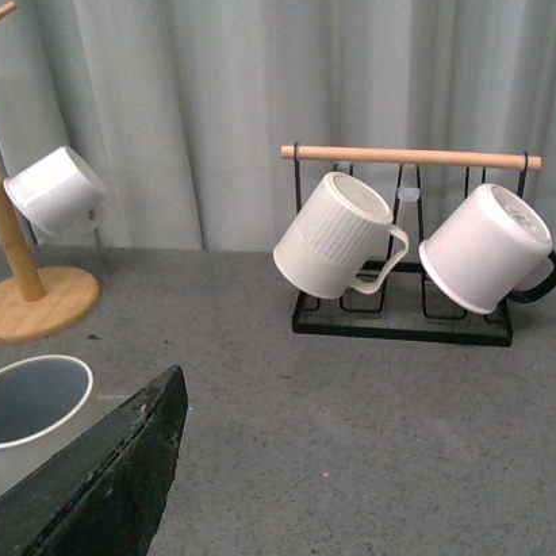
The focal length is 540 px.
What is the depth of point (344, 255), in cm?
48.8
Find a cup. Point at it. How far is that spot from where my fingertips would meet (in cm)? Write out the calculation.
Where the fingertips would meet: pixel (395, 380), depth ≈ 10.0 cm
Cup: pixel (344, 219), depth ≈ 47.0 cm
Forward = object depth - fingertip depth = 47.0 - 10.0 = 37.0 cm
Right of the fingertips ≈ -1.5 cm
Down from the fingertips ≈ -5.7 cm
Straight-line distance = √(forward² + right² + down²) = √(37.0² + (-1.5)² + (-5.7)²) = 37.5 cm
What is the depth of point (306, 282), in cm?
49.9
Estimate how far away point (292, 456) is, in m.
0.421
